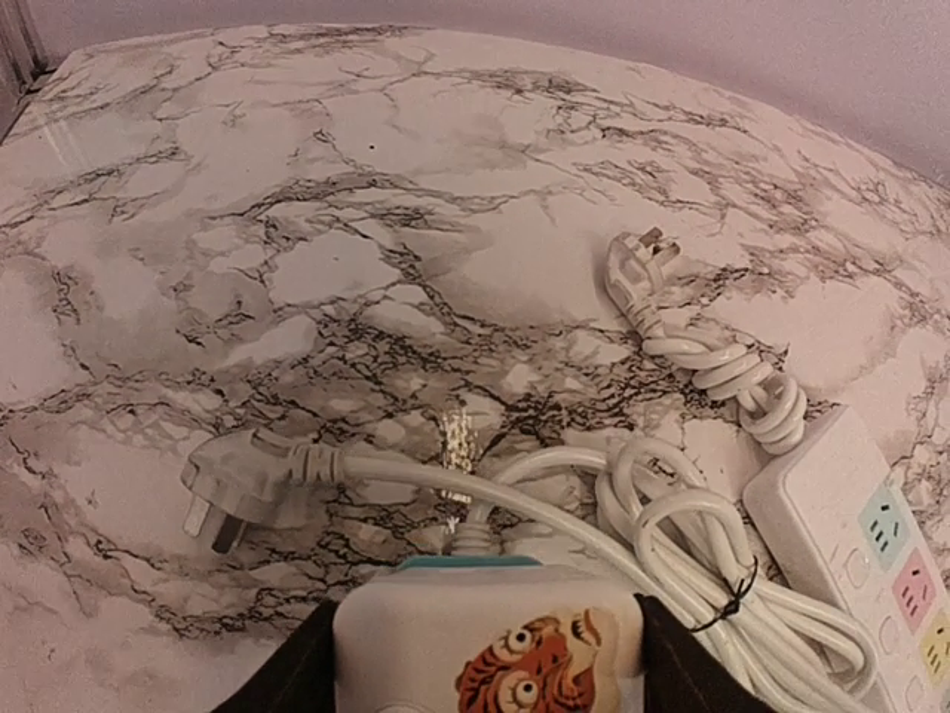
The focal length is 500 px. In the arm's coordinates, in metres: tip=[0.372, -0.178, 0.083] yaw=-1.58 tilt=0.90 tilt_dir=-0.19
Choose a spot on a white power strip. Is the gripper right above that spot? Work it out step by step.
White power strip: at (833, 519)
Going straight down, the gripper lands at: (488, 627)
Error right in the image ~ 0.163 m
Error up in the image ~ 0.022 m
Image right, in the arm's axes = (cos(yaw), sin(yaw)) = (cos(-1.58), sin(-1.58)) = (-0.009, -1.000)
Image up, in the arm's axes = (-sin(yaw), cos(yaw)) = (1.000, -0.009)
Move = error right * image right + error up * image up = 0.163 * (-0.009, -1.000) + 0.022 * (1.000, -0.009) = (0.021, -0.163) m
Target = tip + move = (0.372, -0.178) + (0.021, -0.163) = (0.393, -0.341) m
Distance to move = sqrt(0.021**2 + (-0.163)**2) = 0.164 m
Lined up (within 0.02 m)? 0.164 >= 0.02, so no
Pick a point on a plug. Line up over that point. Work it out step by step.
Plug: at (282, 471)
Going straight down, the gripper lands at: (488, 627)
Error right in the image ~ -0.060 m
Error up in the image ~ 0.049 m
Image right, in the arm's axes = (cos(yaw), sin(yaw)) = (cos(-1.58), sin(-1.58)) = (-0.009, -1.000)
Image up, in the arm's axes = (-sin(yaw), cos(yaw)) = (1.000, -0.009)
Move = error right * image right + error up * image up = -0.060 * (-0.009, -1.000) + 0.049 * (1.000, -0.009) = (0.050, 0.060) m
Target = tip + move = (0.372, -0.178) + (0.050, 0.060) = (0.422, -0.118) m
Distance to move = sqrt(0.050**2 + 0.060**2) = 0.078 m
Lined up already (within 0.02 m)? 0.078 >= 0.02, so no
